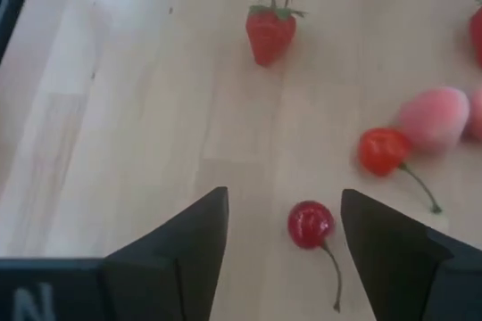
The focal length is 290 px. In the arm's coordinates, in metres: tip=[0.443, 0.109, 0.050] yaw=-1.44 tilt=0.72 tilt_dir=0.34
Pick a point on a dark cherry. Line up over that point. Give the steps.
Dark cherry: pixel (311, 222)
Going straight down, the gripper lands at: (294, 220)
Offset right in the image ≈ 0.008 m
Offset up in the image ≈ -0.001 m
Image right, in the arm's axes = (cos(yaw), sin(yaw)) = (cos(-1.44), sin(-1.44)) = (0.130, -0.991)
Image up, in the arm's axes = (-sin(yaw), cos(yaw)) = (0.991, 0.130)
Move = offset right × image right + offset up × image up = 0.008 × (0.130, -0.991) + (-0.001) × (0.991, 0.130) = (0.000, -0.008) m
New position = tip + move = (0.443, 0.109) + (0.000, -0.008) = (0.443, 0.101) m
Distance to move = √(0.000² + (-0.008)²) = 0.008 m
Lined up before moving (within 0.02 m)? 0.008 < 0.02, so yes
